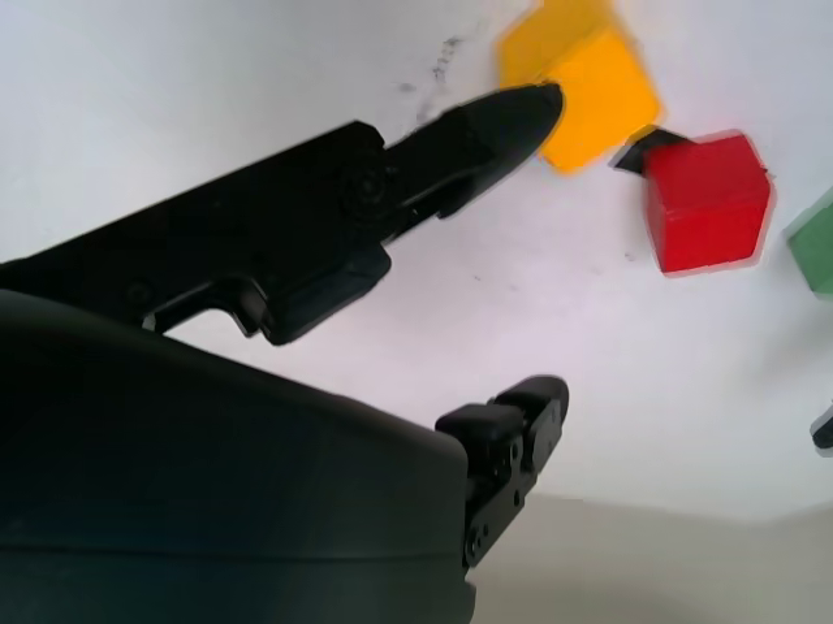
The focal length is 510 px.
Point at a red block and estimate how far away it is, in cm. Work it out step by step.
Position in the image: (710, 189)
Endpoints: (698, 141), (720, 263)
Apparent size = √((720 - 698)² + (263 - 141)²) = 124 px
Real size ≈ 6.3 cm
Depth = focal length × real size / apparent size = 510 × 6.3 / 124 = 25.9 cm
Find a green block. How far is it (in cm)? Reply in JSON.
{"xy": [811, 239], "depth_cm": 29.6}
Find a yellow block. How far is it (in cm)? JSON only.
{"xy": [570, 44], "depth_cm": 18.6}
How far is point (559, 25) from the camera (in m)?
0.198
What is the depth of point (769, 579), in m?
1.062
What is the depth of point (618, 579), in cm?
101.1
